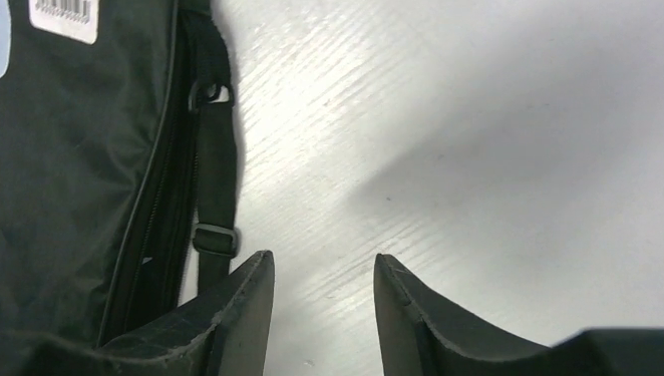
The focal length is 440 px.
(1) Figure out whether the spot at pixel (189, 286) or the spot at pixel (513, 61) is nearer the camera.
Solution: the spot at pixel (513, 61)
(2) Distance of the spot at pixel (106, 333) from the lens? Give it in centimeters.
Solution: about 20.5 centimetres
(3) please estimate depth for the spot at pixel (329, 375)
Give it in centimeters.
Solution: about 22.8 centimetres
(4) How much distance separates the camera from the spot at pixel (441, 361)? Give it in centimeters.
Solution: about 5.9 centimetres
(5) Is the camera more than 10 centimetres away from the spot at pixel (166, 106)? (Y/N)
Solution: Y
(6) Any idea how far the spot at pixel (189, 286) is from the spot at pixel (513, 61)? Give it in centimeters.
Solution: about 18.9 centimetres
